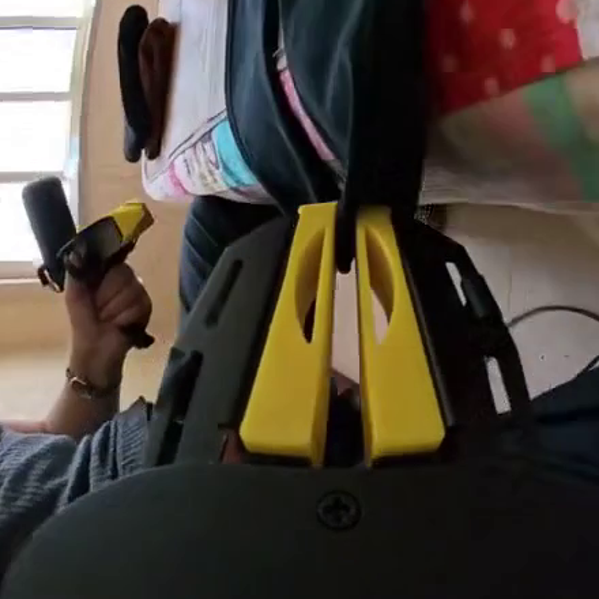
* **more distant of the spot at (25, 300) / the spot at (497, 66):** the spot at (25, 300)
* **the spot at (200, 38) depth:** 46.8cm
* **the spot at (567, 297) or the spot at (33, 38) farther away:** the spot at (33, 38)
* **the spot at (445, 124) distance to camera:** 15.6cm
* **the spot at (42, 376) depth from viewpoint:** 140.2cm
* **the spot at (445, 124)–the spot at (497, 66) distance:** 4.2cm
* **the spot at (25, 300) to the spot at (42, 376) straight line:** 42.7cm
